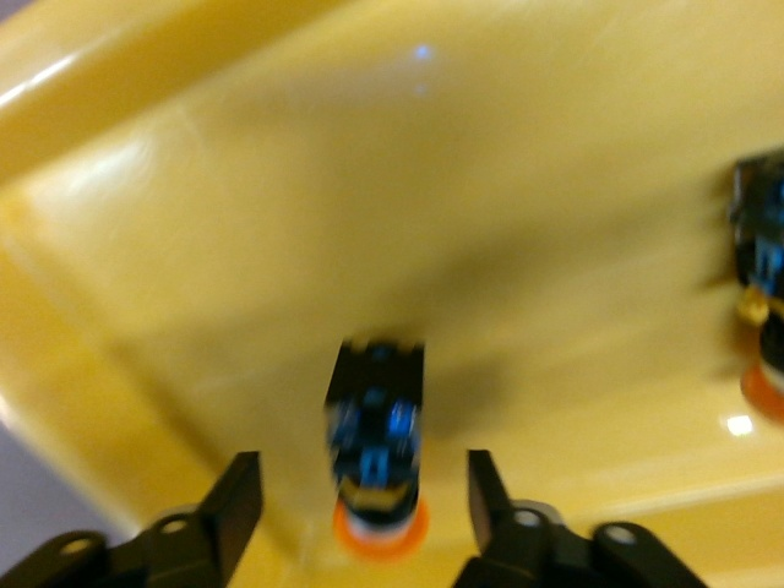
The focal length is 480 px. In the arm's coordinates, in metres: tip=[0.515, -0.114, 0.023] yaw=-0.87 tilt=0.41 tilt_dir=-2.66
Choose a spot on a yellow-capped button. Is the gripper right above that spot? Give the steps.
Yellow-capped button: pixel (376, 452)
Spot straight below the gripper: (363, 468)
Offset right in the image ≈ 0.006 m
Offset up in the image ≈ 0.016 m
Image right, in the arm's axes = (cos(yaw), sin(yaw)) = (cos(-0.87), sin(-0.87)) = (0.645, -0.764)
Image up, in the arm's axes = (-sin(yaw), cos(yaw)) = (0.764, 0.645)
Move = offset right × image right + offset up × image up = 0.006 × (0.645, -0.764) + 0.016 × (0.764, 0.645) = (0.016, 0.006) m
Goal = tip + move = (0.515, -0.114) + (0.016, 0.006) = (0.531, -0.108) m
Length of the move = √(0.016² + 0.006²) = 0.017 m
Lined up (within 0.02 m)? 0.017 < 0.02, so yes
